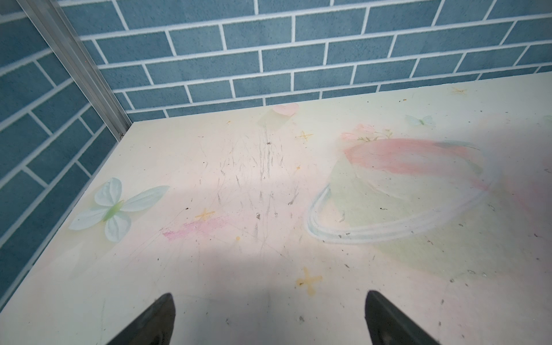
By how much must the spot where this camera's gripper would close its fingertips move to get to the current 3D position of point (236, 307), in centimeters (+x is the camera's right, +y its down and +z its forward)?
(-2.7, 4.6, 7.4)

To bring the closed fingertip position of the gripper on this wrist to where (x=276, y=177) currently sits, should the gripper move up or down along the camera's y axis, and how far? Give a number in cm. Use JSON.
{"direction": "up", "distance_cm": 6.4}

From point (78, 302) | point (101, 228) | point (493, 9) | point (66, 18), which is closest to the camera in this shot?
point (78, 302)

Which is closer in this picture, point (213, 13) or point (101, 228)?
point (101, 228)

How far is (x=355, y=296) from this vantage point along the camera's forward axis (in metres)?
0.165

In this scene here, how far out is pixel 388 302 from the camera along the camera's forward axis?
0.262ft

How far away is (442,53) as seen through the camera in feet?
1.255

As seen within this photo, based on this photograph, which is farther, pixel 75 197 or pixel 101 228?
pixel 75 197

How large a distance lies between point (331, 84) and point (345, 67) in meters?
0.038

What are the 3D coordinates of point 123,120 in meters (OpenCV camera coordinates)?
(-0.312, -0.138, 0.416)

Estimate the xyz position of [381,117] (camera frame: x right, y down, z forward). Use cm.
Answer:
(19.9, -11.7, 34.0)

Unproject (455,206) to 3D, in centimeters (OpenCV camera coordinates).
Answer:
(20.9, 1.9, 21.5)

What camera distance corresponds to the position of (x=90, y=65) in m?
0.348

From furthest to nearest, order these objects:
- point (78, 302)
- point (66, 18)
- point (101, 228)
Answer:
1. point (66, 18)
2. point (101, 228)
3. point (78, 302)

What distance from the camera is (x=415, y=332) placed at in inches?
2.60

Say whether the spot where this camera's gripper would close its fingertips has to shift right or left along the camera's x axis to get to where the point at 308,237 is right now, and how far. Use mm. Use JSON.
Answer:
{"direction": "right", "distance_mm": 43}

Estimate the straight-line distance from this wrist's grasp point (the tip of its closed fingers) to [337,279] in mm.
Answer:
107

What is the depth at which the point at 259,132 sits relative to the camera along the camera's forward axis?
1.121 ft

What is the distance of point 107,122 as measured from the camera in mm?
399

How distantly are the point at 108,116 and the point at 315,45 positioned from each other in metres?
0.428

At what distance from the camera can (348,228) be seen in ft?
0.681

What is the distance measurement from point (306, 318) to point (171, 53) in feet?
1.431

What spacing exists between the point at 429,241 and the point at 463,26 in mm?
412

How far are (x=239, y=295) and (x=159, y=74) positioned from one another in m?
0.404

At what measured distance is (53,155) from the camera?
29.7 cm

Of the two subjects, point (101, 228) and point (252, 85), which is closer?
point (101, 228)

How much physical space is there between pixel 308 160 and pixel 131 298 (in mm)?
252
